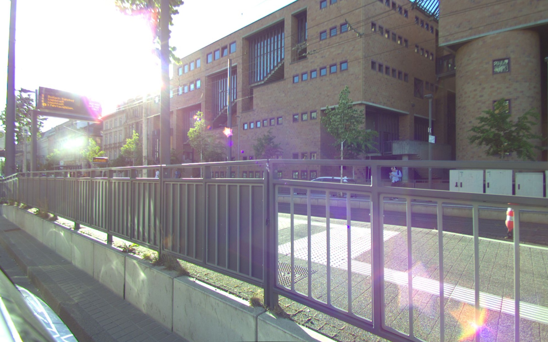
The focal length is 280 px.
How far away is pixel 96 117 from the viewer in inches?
362

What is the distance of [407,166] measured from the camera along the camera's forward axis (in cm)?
2976

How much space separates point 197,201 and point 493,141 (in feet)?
65.7

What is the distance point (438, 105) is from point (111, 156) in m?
68.7

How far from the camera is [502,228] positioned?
7.02m

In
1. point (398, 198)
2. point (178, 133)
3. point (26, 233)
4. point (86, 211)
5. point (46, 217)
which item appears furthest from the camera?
point (178, 133)

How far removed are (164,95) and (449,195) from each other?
12911 millimetres

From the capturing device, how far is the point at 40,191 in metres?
6.48

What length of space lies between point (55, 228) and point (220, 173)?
448 centimetres

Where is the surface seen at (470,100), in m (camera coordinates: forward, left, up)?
(24.75, -17.45, 5.92)

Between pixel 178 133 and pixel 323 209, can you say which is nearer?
pixel 323 209

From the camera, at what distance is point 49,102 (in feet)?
27.1

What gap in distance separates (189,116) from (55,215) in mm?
46052

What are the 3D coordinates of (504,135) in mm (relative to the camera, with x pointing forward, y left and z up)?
(19031, -15691, 2255)

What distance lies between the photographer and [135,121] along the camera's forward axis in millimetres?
58304

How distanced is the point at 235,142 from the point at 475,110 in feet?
88.3

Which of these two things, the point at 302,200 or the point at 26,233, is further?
the point at 302,200

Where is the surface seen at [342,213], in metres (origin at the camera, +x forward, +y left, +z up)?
(10.27, -2.62, -1.54)

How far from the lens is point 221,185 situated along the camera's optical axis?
21.8m

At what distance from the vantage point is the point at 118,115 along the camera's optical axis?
6669 cm

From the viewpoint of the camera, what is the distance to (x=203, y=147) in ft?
72.3

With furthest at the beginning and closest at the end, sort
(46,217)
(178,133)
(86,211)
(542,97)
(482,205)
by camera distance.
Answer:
(178,133), (542,97), (482,205), (46,217), (86,211)

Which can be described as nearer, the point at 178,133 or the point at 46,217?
the point at 46,217
